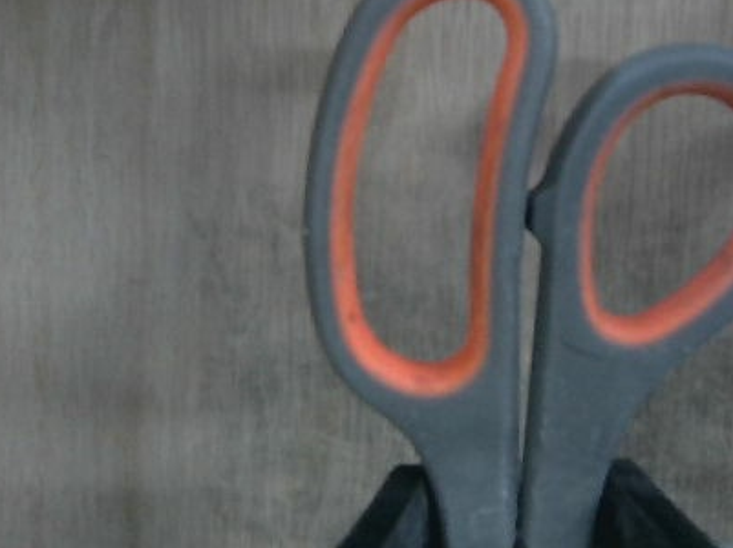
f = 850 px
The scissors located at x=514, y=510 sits 3.4cm from the gripper's fingertips.
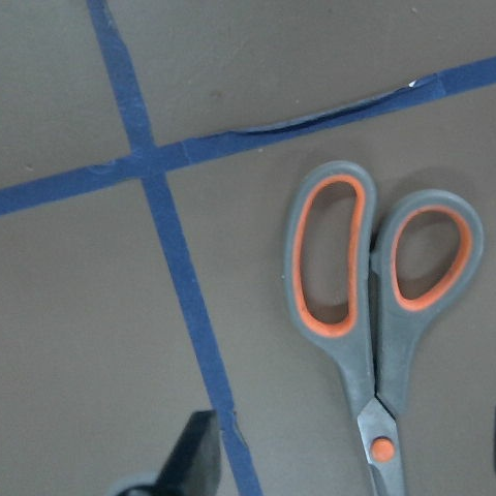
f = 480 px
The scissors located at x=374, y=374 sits 4.1cm from the gripper's fingertips.
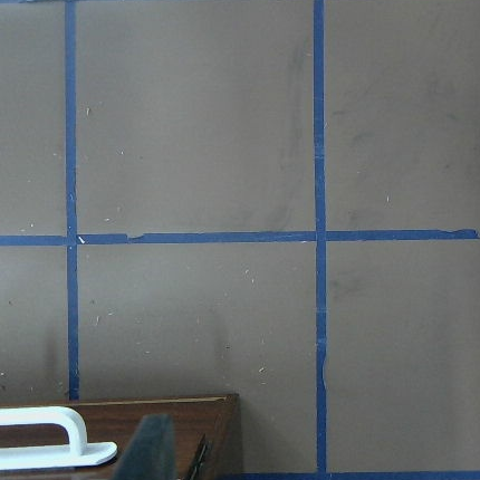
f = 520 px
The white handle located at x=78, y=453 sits 29.6cm from the gripper's fingertips.
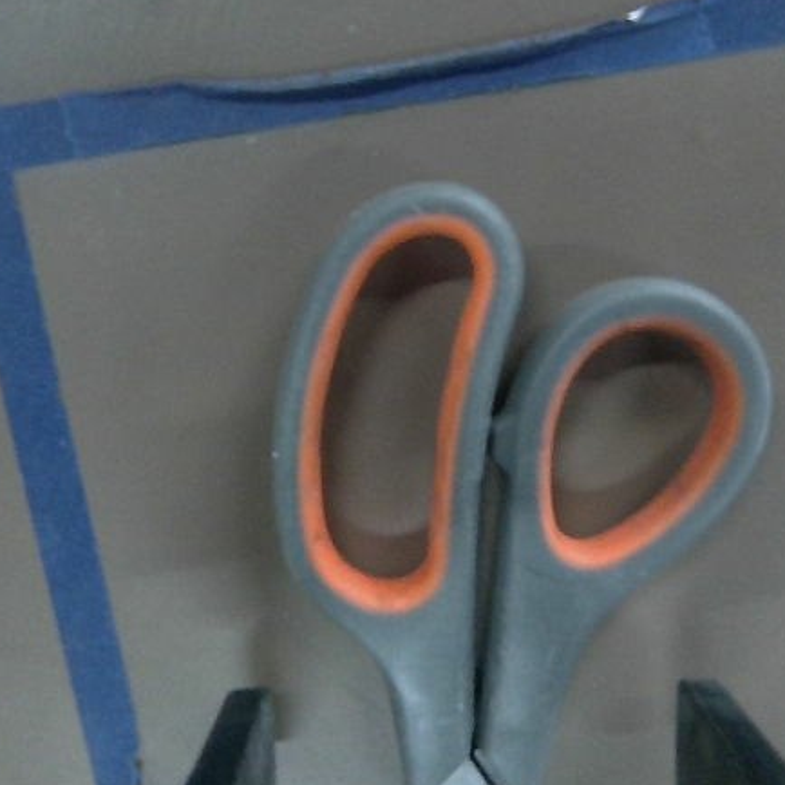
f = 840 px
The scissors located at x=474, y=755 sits 1.2cm from the gripper's fingertips.
